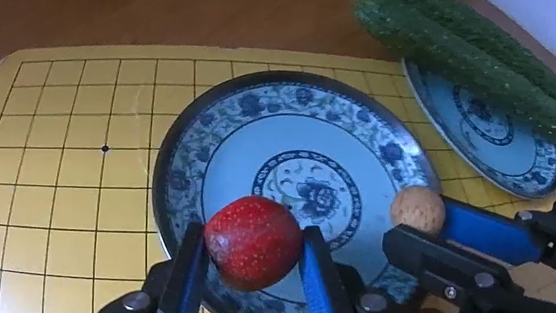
> In relation to the small tan fruit at pixel 416,206, is the blue-and-white patterned plate at pixel 305,141 right or left in the image?
Left.
> If the gripper picked up the red fruit at pixel 253,240, would it bring it closer to the camera or farther from the camera to place it at the blue-and-white patterned plate at pixel 305,141?
Farther.
> Fingers open to 5.6 centimetres. Is the red fruit at pixel 253,240 too wide for them? Reply YES or NO.
NO.
> hey, in this photo is the red fruit at pixel 253,240 on the left or right side of the small tan fruit at pixel 416,206?
Left.
> The blue-and-white patterned plate at pixel 305,141 is fixed. To meet it, should the small tan fruit at pixel 416,206 go farther from the camera or closer to the camera? Reply with one of those two words.
Farther.
> Take the red fruit at pixel 253,240 as the reference point: in the frame, is the blue-and-white patterned plate at pixel 305,141 up or down from it?
Up.
> To reach the blue-and-white patterned plate at pixel 305,141, which vertical direction in the picture must the small tan fruit at pixel 416,206 travel?
Up.
